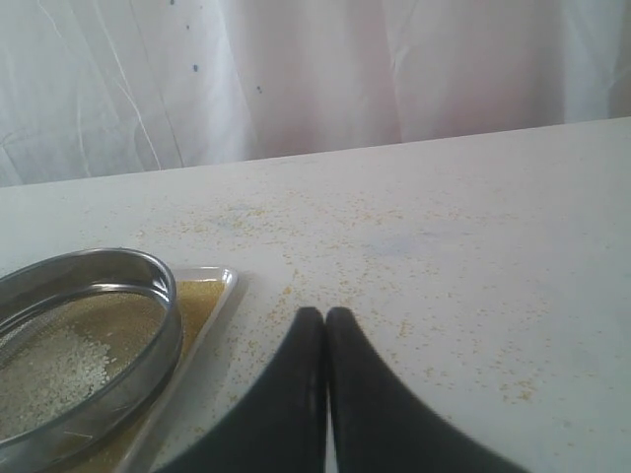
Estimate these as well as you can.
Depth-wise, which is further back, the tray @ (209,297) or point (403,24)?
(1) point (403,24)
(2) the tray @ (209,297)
(1)
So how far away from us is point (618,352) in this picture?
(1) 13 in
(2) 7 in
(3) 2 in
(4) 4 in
(1)
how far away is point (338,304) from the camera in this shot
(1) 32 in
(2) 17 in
(2)
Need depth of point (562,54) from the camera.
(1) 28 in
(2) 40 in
(1)
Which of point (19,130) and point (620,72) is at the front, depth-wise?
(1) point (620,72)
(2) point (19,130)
(1)
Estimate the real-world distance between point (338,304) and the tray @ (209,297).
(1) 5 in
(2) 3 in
(1)
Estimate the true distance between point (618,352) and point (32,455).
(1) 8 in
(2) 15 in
(2)
